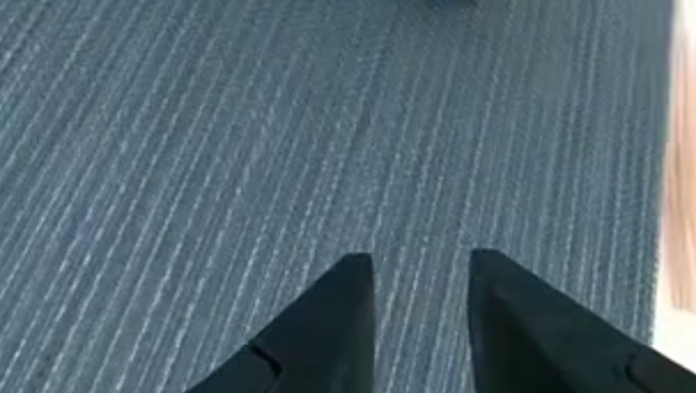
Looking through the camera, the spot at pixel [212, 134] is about 313mm away.
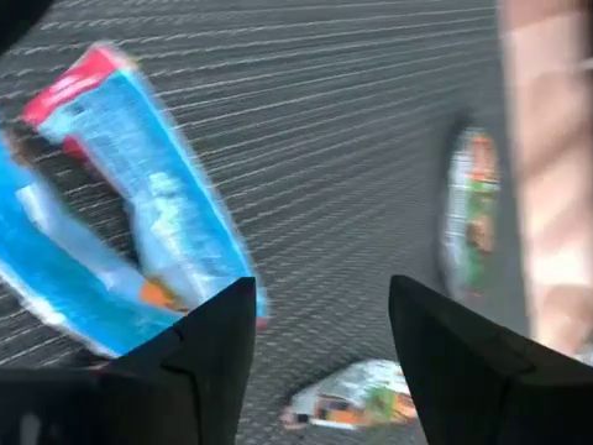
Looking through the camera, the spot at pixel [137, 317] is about 144mm away.
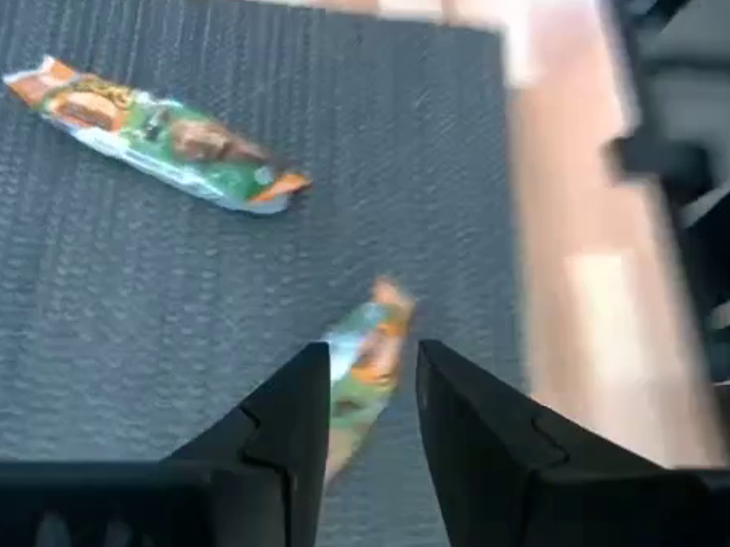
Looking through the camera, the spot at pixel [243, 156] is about 236mm away.
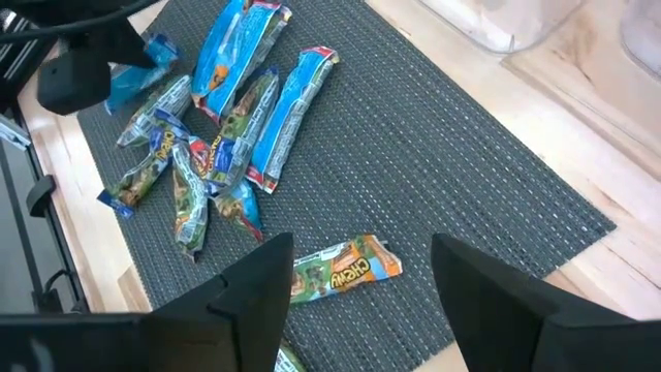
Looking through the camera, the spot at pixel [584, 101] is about 221mm away.
